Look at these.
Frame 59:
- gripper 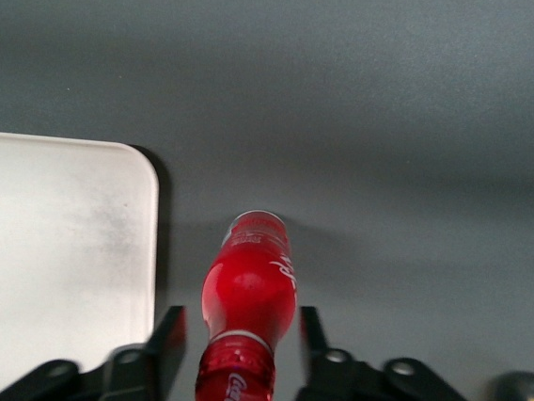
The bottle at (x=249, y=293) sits 163 mm from the camera.
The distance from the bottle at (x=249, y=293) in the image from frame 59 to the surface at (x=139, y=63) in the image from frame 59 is 206 mm.
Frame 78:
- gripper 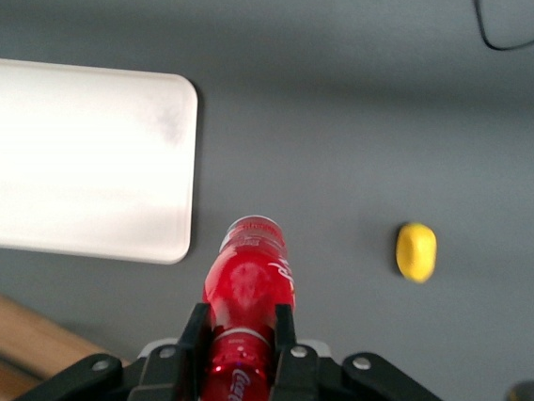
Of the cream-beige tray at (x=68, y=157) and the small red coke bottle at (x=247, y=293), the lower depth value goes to the small red coke bottle.
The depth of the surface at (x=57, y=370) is 503 mm.
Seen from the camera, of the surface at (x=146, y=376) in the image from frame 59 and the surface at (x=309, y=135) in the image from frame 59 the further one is the surface at (x=309, y=135) in the image from frame 59.
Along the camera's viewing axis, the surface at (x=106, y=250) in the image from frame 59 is 300 mm out.
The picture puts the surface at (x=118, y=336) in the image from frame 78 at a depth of 575 mm.
